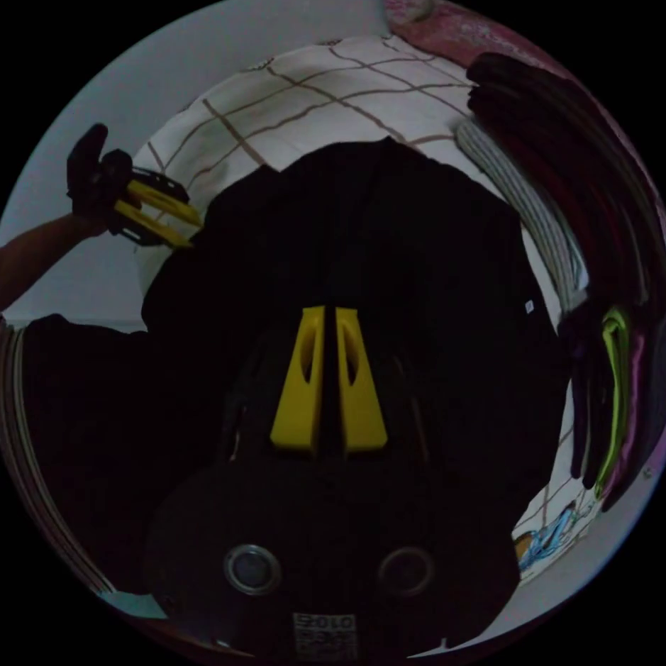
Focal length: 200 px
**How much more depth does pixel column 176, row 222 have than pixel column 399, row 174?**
8.9 centimeters

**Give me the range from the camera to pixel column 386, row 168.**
20.1 centimeters

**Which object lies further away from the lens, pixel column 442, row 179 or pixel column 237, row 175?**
pixel column 237, row 175

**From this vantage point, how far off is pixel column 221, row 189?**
26.6 centimeters

